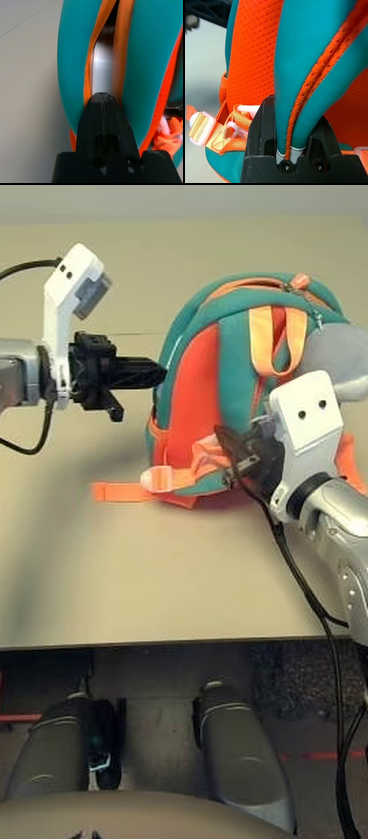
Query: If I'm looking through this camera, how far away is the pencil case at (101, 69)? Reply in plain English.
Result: 0.116 metres or so.
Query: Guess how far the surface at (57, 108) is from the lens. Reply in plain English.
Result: 0.282 metres, roughly.
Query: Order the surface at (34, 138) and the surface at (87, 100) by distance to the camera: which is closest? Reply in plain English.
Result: Should be the surface at (87, 100).
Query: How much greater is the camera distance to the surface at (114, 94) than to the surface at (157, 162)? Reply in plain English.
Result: Looks like 0.050 metres.
